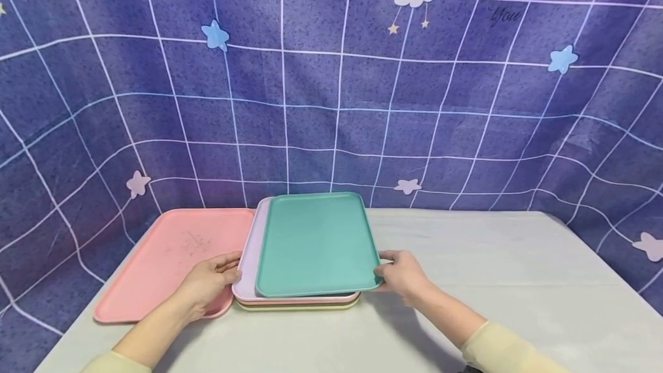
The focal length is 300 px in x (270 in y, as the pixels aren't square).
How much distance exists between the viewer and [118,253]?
64.3 centimetres

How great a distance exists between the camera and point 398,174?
2.273 ft

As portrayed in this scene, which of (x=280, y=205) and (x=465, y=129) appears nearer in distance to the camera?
(x=465, y=129)

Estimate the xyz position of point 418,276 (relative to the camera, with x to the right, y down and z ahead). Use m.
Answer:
(0.133, 0.151, 0.467)

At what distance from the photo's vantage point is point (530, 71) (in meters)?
0.552

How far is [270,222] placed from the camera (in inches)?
26.05

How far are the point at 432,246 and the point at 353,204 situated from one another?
201 mm

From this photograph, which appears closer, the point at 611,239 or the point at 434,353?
the point at 434,353

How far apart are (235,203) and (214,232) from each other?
10.0cm

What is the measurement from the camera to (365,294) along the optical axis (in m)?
0.548

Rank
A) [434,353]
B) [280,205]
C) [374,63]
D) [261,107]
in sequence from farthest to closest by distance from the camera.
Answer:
[280,205], [261,107], [374,63], [434,353]

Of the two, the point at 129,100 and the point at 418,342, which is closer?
the point at 418,342

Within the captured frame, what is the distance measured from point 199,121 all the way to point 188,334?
42.3 cm

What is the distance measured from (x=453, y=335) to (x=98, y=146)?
2.183 ft

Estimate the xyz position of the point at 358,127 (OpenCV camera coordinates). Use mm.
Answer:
(54, -134, 611)

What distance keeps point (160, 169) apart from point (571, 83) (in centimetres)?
88.3

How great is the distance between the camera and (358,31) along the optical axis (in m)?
0.495

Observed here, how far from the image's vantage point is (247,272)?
54.9 cm

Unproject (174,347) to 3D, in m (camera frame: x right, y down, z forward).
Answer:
(-0.237, 0.270, 0.482)

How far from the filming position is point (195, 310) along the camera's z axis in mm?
448

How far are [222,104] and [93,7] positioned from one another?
0.794ft

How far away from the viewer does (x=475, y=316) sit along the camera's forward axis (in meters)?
0.397

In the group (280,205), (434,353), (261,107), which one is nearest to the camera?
(434,353)
